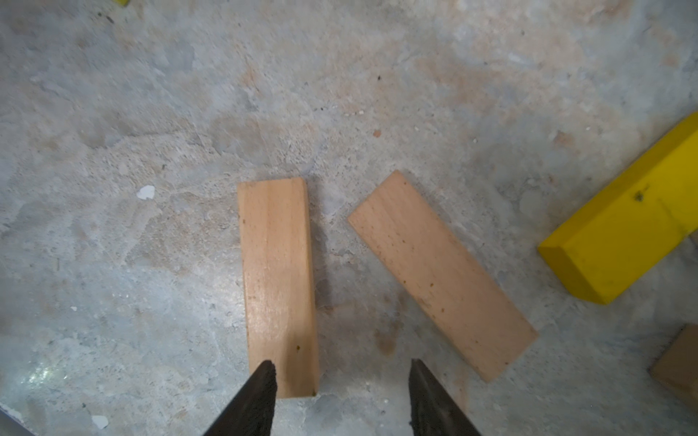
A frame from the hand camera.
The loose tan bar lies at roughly 108 mm from the camera.
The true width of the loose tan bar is 31 mm.
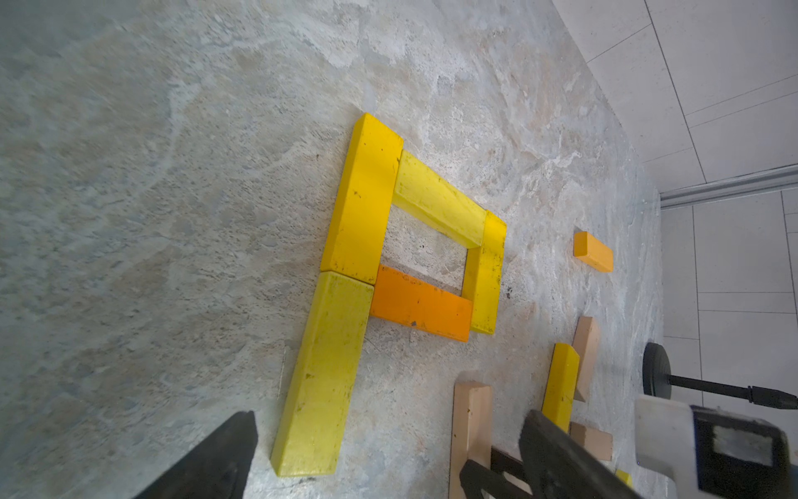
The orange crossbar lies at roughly 170 mm from the camera.
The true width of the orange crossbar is 27 mm.
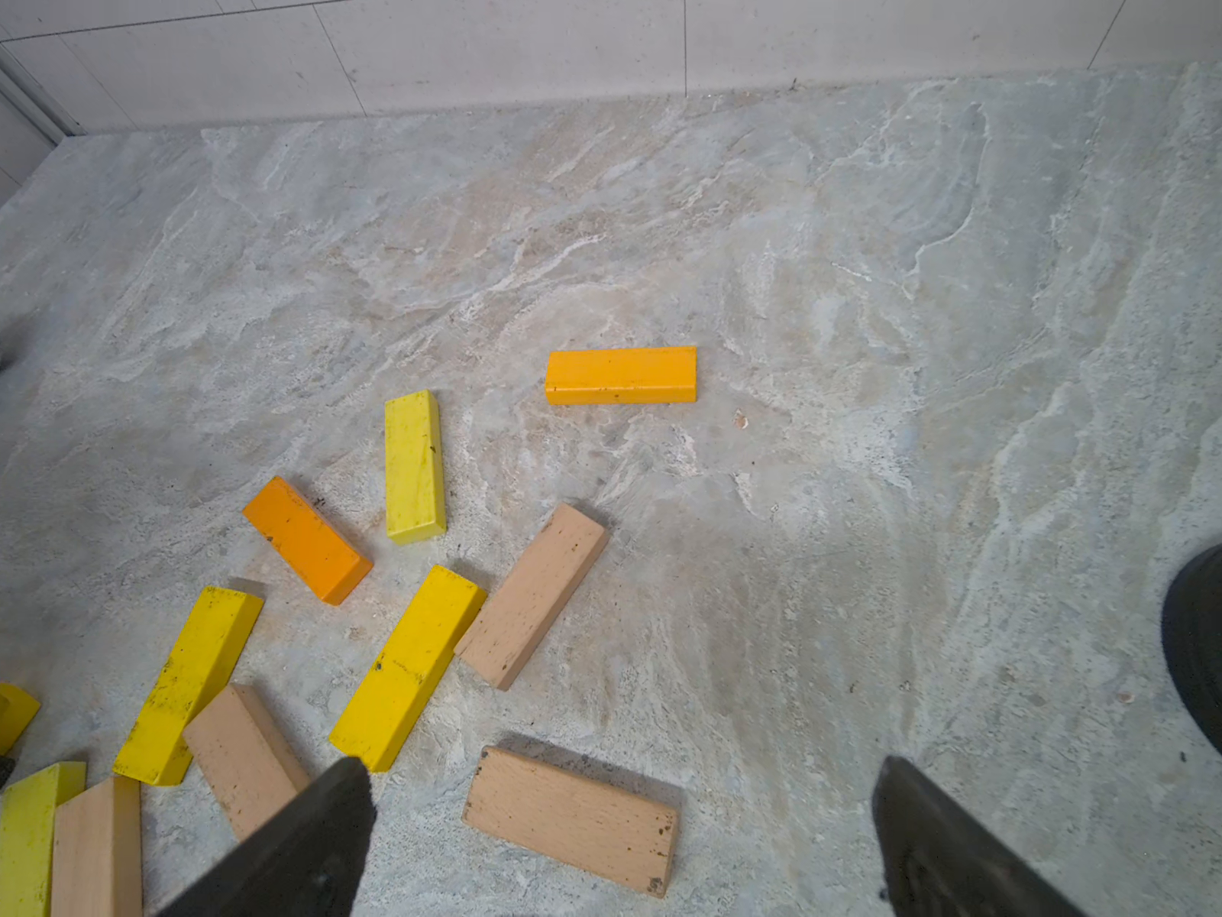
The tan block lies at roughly 215 mm from the camera.
